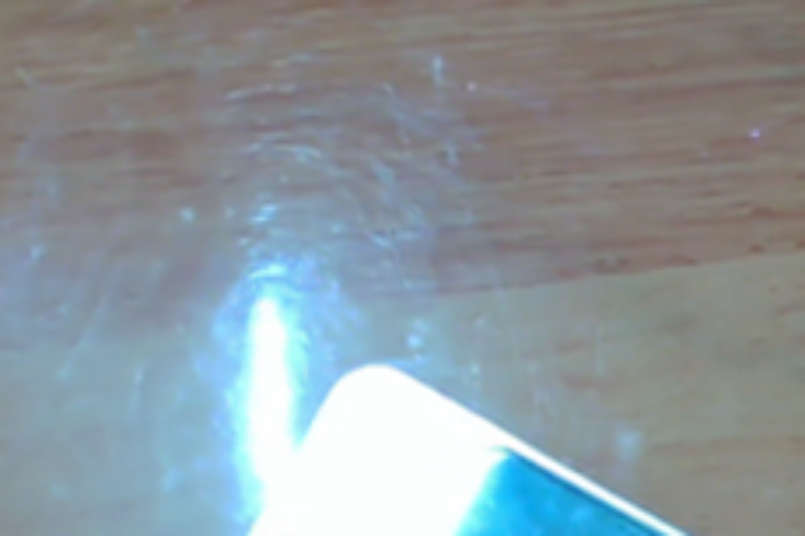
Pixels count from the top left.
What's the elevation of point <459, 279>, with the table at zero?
Measured up from the table, point <459, 279> is at 0.0 inches.

